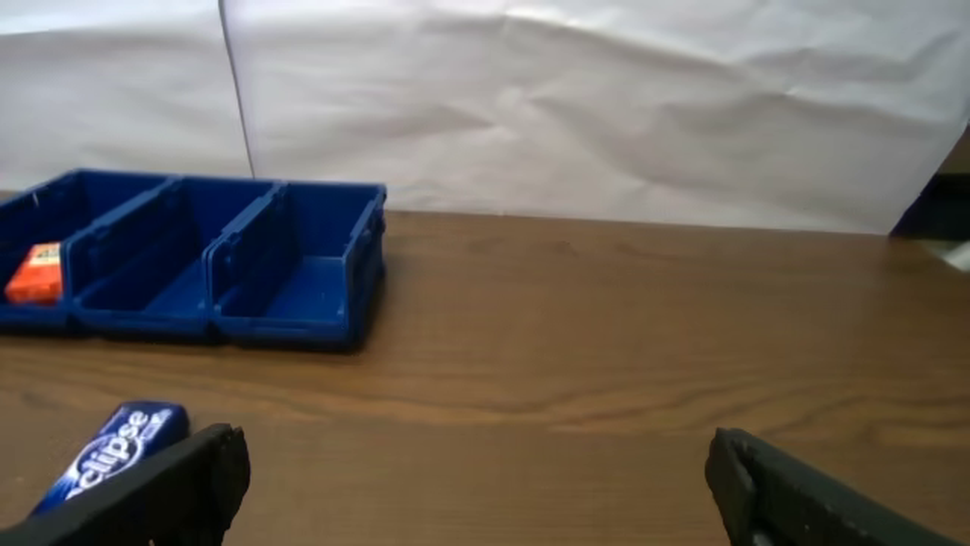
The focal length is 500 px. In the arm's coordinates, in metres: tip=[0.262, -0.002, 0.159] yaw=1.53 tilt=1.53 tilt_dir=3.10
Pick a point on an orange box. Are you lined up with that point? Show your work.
Orange box: at (35, 287)
Going straight down, the gripper lands: below the image
Gap right in the image ≈ -0.332 m
Gap up in the image ≈ 0.233 m
Image right, in the arm's axes = (cos(yaw), sin(yaw)) = (cos(1.53), sin(1.53)) = (0.041, 0.999)
Image up, in the arm's axes = (-sin(yaw), cos(yaw)) = (-0.999, 0.041)
Move = gap right × image right + gap up × image up = -0.332 × (0.041, 0.999) + 0.233 × (-0.999, 0.041) = (-0.246, -0.322) m
Goal = tip + move = (0.262, -0.002) + (-0.246, -0.322) = (0.016, -0.324) m
Length of the move = √((-0.246)² + (-0.322)²) = 0.405 m
Lined up (within 0.02 m)? 0.405 ≥ 0.02, so no
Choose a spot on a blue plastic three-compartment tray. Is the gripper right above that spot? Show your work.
Blue plastic three-compartment tray: at (206, 258)
Going straight down, the gripper lands: below the image
Gap right in the image ≈ -0.192 m
Gap up in the image ≈ 0.227 m
Image right, in the arm's axes = (cos(yaw), sin(yaw)) = (cos(1.53), sin(1.53)) = (0.041, 0.999)
Image up, in the arm's axes = (-sin(yaw), cos(yaw)) = (-0.999, 0.041)
Move = gap right × image right + gap up × image up = -0.192 × (0.041, 0.999) + 0.227 × (-0.999, 0.041) = (-0.235, -0.183) m
Goal = tip + move = (0.262, -0.002) + (-0.235, -0.183) = (0.027, -0.185) m
Length of the move = √((-0.235)² + (-0.183)²) = 0.298 m
Lined up (within 0.02 m)? 0.298 ≥ 0.02, so no
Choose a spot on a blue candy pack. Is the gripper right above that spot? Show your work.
Blue candy pack: at (146, 425)
Going straight down, the gripper lands: below the image
Gap right in the image ≈ -0.188 m
Gap up in the image ≈ 0.124 m
Image right, in the arm's axes = (cos(yaw), sin(yaw)) = (cos(1.53), sin(1.53)) = (0.041, 0.999)
Image up, in the arm's axes = (-sin(yaw), cos(yaw)) = (-0.999, 0.041)
Move = gap right × image right + gap up × image up = -0.188 × (0.041, 0.999) + 0.124 × (-0.999, 0.041) = (-0.132, -0.183) m
Goal = tip + move = (0.262, -0.002) + (-0.132, -0.183) = (0.130, -0.185) m
Length of the move = √((-0.132)² + (-0.183)²) = 0.226 m
Lined up (within 0.02 m)? 0.226 ≥ 0.02, so no
